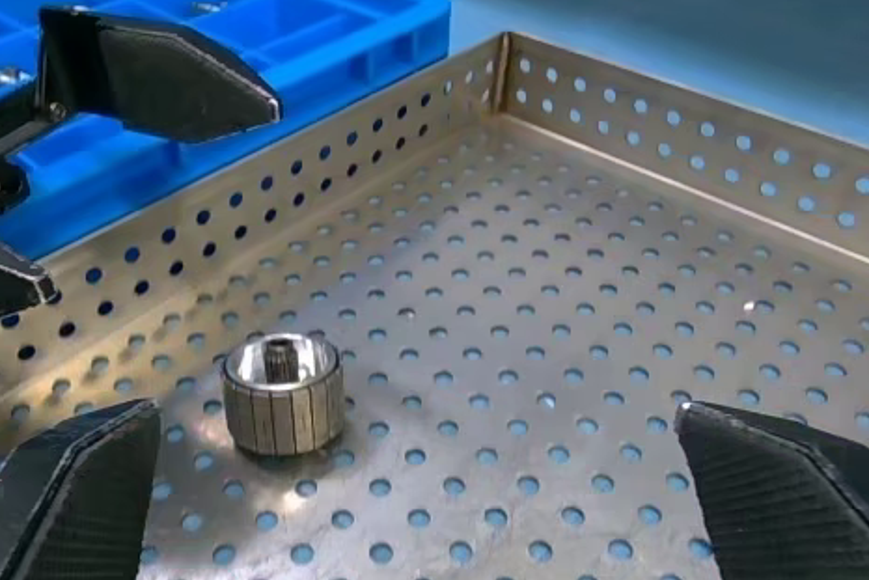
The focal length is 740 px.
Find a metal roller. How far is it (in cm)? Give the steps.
Location: (282, 379)
Endpoints: (279, 334), (288, 455)
Span in pixels = √((288 - 279)² + (455 - 334)²) = 121 px
Real span ≈ 3.5 cm
Distance = focal length × real span / span in pixels = 740 × 3.5 / 121 = 21.4 cm
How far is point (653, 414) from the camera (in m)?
0.222
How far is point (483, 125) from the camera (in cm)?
34.5
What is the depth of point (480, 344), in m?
0.248
